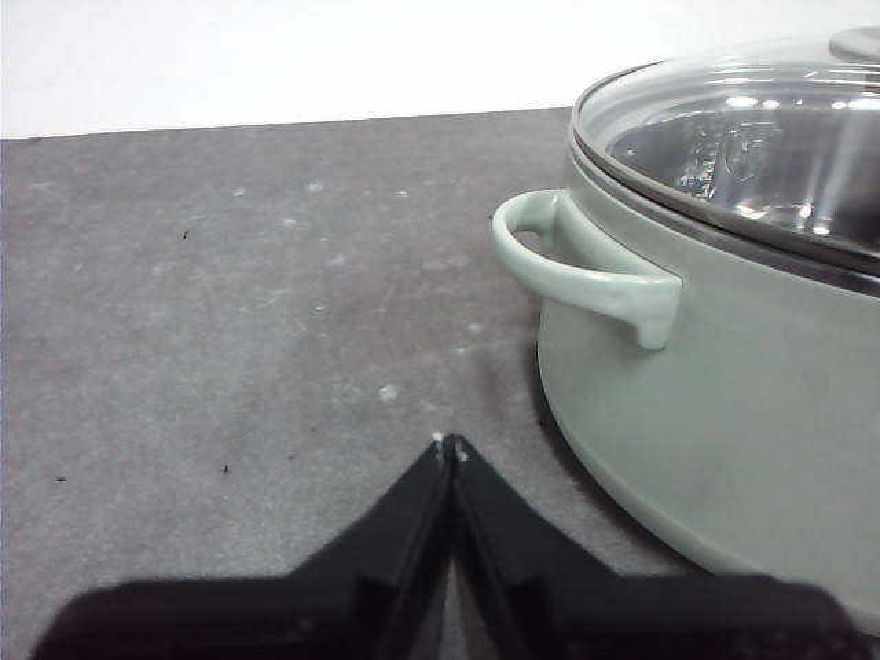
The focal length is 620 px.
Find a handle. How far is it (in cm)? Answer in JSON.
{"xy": [640, 296], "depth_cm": 17.9}
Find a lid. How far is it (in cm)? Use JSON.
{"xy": [752, 140], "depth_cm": 31.7}
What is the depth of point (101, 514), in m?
0.262
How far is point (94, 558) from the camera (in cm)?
24.4
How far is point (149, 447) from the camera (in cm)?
29.3
